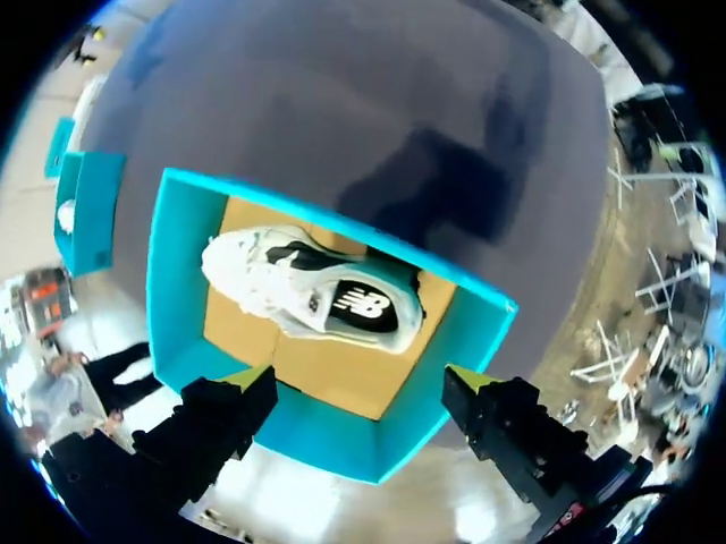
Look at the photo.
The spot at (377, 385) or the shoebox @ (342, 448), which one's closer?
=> the shoebox @ (342, 448)
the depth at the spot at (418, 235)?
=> around 31 cm
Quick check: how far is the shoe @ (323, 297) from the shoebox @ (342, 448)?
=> around 24 cm
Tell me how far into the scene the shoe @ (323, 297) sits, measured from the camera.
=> around 22 cm
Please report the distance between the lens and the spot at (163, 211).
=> around 19 cm
